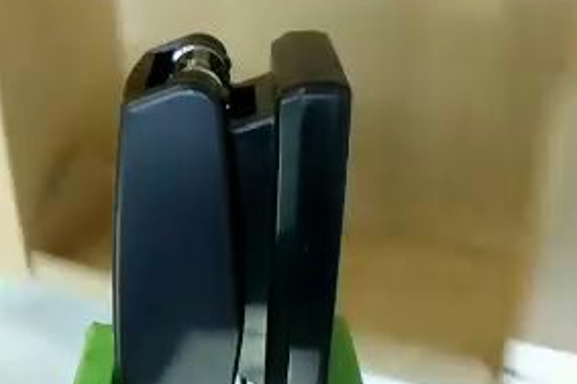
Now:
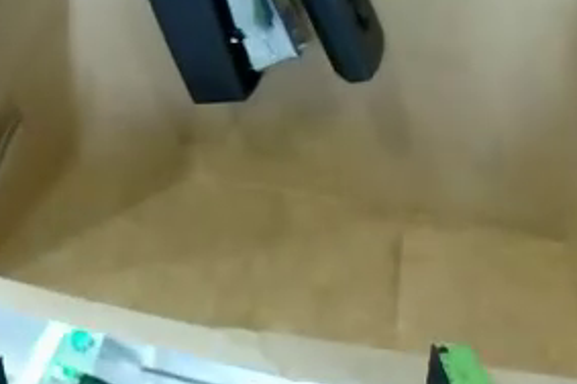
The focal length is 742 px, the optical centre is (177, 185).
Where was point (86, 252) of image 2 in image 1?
hidden
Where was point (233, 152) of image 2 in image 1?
hidden
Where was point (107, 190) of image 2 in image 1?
hidden
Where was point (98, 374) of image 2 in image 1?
out of view
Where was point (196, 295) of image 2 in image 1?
hidden
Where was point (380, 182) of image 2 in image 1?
[362, 213]
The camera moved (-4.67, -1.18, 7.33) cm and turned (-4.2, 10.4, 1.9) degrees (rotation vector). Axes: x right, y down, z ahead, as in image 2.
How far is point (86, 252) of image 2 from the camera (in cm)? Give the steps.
Match in image 1: hidden, so can't triangulate
Depth ≈ 21.4 cm
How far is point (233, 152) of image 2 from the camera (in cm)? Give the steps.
Match in image 1: hidden, so can't triangulate
Depth ≈ 25.1 cm
